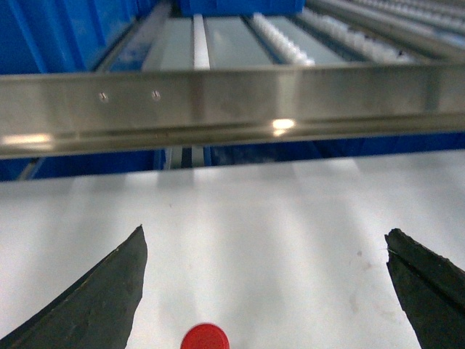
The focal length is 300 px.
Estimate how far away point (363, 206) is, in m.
0.416
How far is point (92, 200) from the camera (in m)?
0.409
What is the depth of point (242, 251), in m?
0.361
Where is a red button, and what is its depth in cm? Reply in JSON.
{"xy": [205, 336], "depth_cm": 22.5}
